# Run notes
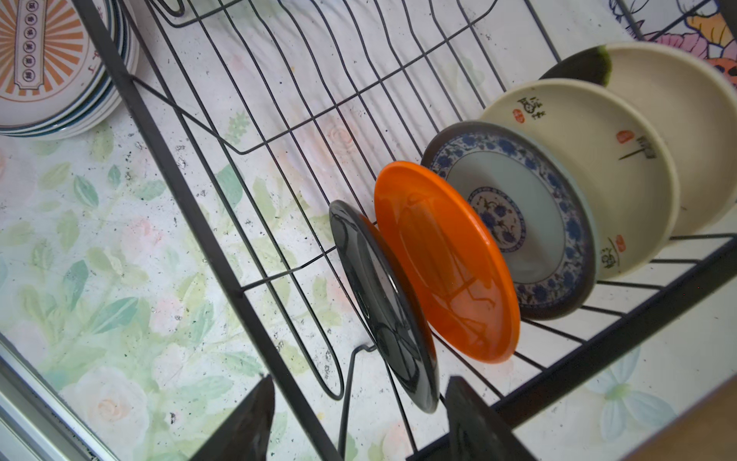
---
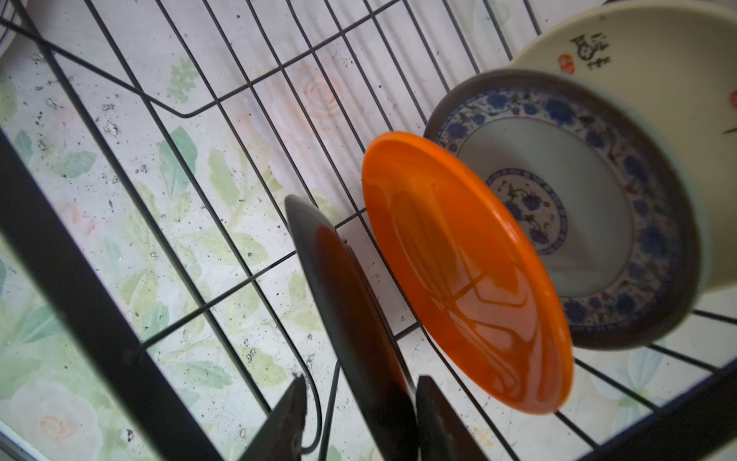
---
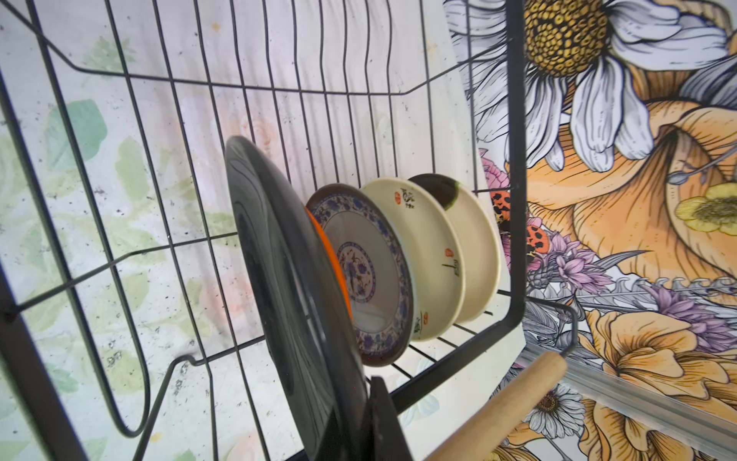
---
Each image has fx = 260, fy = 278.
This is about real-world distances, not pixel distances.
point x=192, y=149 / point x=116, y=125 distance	50 millimetres
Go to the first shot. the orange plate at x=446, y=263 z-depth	187 millimetres
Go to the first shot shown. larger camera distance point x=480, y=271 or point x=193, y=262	point x=193, y=262
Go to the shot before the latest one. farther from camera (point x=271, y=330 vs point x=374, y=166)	point x=271, y=330
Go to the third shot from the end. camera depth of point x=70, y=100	235 millimetres
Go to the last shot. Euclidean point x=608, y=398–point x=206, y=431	656 millimetres
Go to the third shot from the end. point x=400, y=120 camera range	273 millimetres
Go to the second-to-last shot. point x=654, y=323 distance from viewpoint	108 millimetres
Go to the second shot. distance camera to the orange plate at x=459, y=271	131 millimetres
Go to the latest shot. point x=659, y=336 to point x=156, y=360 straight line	647 millimetres
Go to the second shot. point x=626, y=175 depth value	100 millimetres
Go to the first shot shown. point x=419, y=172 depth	152 millimetres
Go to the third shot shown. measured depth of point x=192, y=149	226 millimetres
